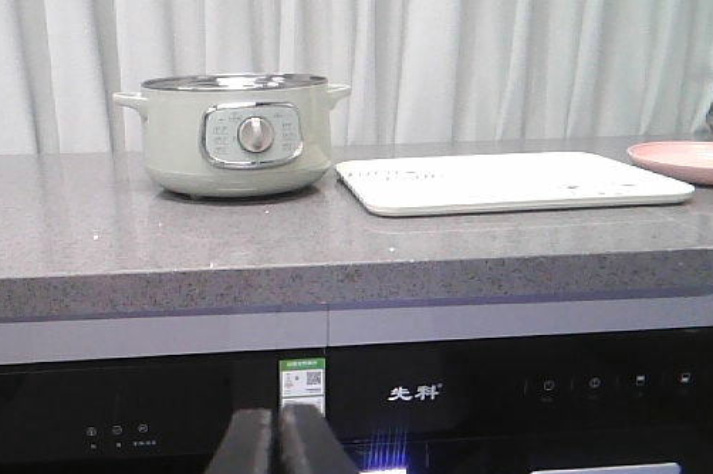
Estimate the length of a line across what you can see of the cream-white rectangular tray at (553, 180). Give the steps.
Actual size ~ 38.9 cm
Edge pixels: (349, 189), (666, 176)
Apparent size = sqrt((666 - 349)**2 + (189 - 176)**2) = 317 px
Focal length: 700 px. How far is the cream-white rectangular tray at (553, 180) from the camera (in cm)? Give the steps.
Depth = focal length * actual size / apparent size = 700 * 38.9 / 317 = 85.9 cm
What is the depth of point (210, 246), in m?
0.688
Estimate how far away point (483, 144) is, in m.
1.219
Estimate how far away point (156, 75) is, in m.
1.182
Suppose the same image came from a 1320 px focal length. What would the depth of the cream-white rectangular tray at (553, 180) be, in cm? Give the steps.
Depth = focal length * actual size / apparent size = 1320 * 38.9 / 317 = 162.0 cm
